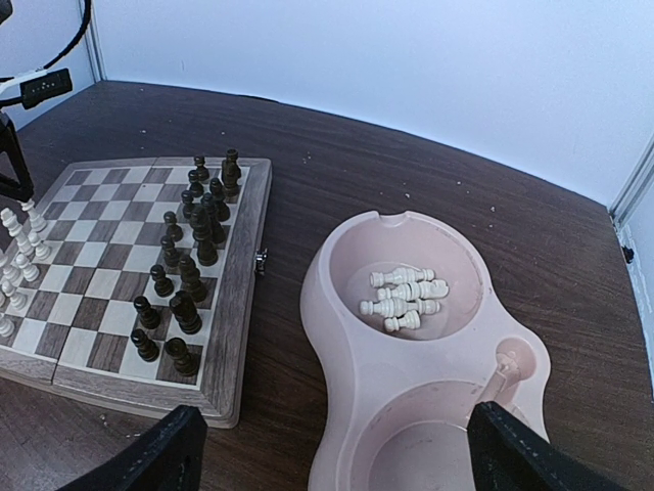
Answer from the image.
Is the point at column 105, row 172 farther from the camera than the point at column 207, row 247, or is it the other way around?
the point at column 105, row 172

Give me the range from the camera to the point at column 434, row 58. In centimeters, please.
about 45.4cm

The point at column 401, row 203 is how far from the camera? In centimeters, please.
about 39.3cm

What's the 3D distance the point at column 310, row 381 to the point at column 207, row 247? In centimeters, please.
about 13.2cm

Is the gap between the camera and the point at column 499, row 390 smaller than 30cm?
yes

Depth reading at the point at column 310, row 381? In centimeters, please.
about 24.1cm

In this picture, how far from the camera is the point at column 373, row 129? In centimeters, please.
about 51.7cm

